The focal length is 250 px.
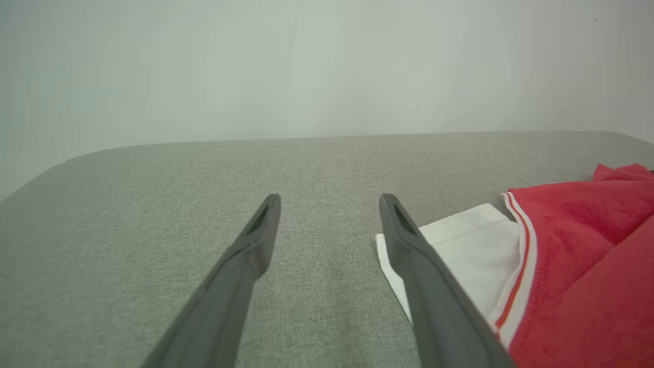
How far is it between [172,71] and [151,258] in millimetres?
376

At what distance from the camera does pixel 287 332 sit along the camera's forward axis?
134mm

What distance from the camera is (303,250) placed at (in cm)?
17.8

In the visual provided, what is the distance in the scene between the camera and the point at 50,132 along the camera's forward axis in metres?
0.44

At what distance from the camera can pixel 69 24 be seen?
0.37m

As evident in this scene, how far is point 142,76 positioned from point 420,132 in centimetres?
55.0

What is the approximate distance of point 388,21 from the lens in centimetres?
42.9

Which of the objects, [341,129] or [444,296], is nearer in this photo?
[444,296]

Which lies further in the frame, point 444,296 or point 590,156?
point 590,156

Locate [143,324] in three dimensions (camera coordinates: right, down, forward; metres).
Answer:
(-0.101, 0.083, 0.135)

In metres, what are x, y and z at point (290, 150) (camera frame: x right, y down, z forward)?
(-0.043, -0.034, 0.320)

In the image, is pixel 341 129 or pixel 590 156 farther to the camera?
pixel 341 129

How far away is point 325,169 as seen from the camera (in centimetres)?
27.3

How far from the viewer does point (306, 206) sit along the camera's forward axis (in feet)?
0.71

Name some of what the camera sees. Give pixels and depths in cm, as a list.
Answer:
- pale wall [327, 66]: 45.5 cm

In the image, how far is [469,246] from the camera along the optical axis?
0.18 meters

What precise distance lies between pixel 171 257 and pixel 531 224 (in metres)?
0.27

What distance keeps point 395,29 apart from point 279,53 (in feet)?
0.69
